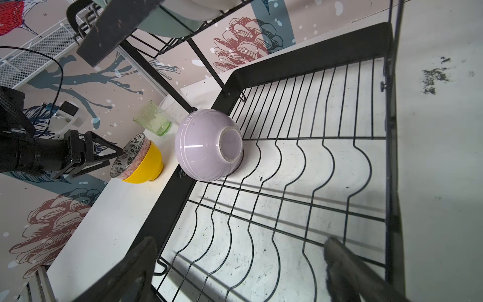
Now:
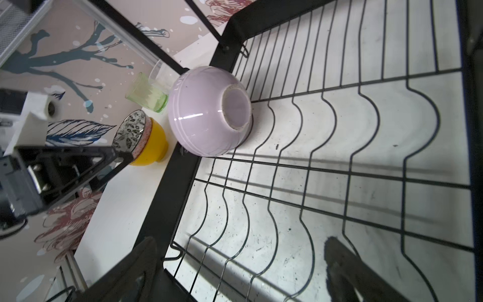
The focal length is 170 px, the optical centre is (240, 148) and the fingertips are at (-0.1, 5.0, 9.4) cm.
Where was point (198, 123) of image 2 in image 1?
[198, 152]
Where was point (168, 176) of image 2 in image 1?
[165, 195]
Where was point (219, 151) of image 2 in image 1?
[213, 177]
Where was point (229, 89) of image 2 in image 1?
[226, 129]
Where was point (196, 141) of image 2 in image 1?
[194, 166]
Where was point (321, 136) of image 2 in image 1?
[295, 174]
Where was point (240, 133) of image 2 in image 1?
[231, 164]
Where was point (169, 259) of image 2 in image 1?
[155, 274]
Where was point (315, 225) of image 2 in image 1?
[285, 247]
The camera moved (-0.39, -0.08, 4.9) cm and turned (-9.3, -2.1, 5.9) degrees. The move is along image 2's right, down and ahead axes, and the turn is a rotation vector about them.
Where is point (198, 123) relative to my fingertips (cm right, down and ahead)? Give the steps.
Match in image 1: (198, 152)
Lens distortion: small
Without the rotation = (198, 152) rotated by (9.3, 2.1, -5.9) degrees = (203, 128)
Disparity in x = 203 - 198 = 5 px, too small to triangulate
Depth by eye ≈ 18.8 cm
Right of the camera ≈ -4.7 cm
Down from the camera ≈ -2.6 cm
From the fingertips = (right, down, depth) - fingertips = (-4.7, -2.6, 18.8) - (-0.1, 5.0, 9.4) = (-4.6, -7.6, 9.4) cm
Between the fingers? no
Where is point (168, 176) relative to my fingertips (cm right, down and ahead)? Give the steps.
Match in image 1: (165, 195)
Lens distortion: small
Without the rotation = (165, 195) rotated by (9.3, 2.1, -5.9) degrees = (178, 173)
Disparity in x = 178 - 168 = 10 px
Pixels from centre = 178 - 240 = -62 px
Depth = (focal length · move right - pixels from centre · move ahead) / disparity = (170 · (-0.39) - (-62) · 4.9) / 10 = (-66.3 - (-303.8)) / 10 = 237.5 / 10 = 23.8 cm
Right of the camera ≈ -10.1 cm
Down from the camera ≈ 3.7 cm
From the fingertips = (right, down, depth) - fingertips = (-10.1, 3.7, 23.8) - (-0.1, 5.0, 9.4) = (-10.0, -1.3, 14.4) cm
Between the fingers? no
